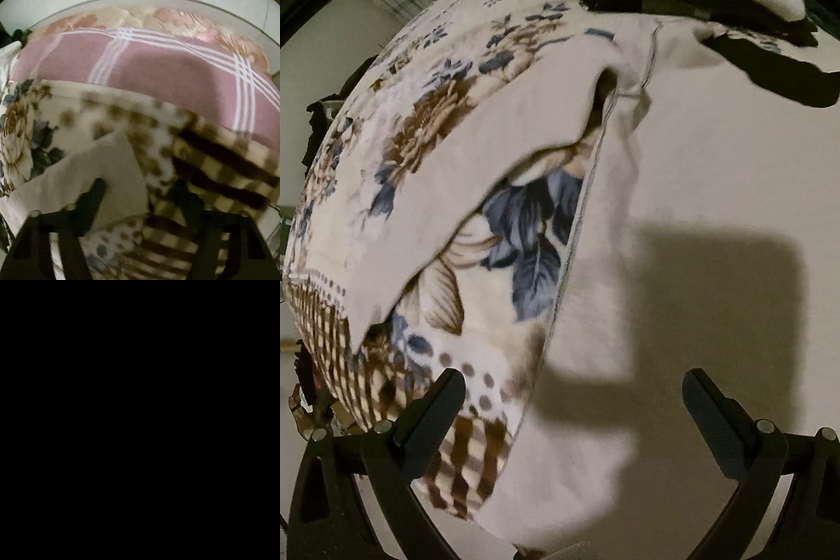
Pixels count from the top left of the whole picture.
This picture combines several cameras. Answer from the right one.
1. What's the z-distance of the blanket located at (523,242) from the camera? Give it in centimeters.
17.4 cm
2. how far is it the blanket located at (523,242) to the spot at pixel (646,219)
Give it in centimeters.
8.1 cm
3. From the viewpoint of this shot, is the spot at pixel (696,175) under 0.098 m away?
no
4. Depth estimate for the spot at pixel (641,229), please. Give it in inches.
6.0 in
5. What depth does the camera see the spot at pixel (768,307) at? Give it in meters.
0.120 m
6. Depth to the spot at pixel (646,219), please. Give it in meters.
0.153 m
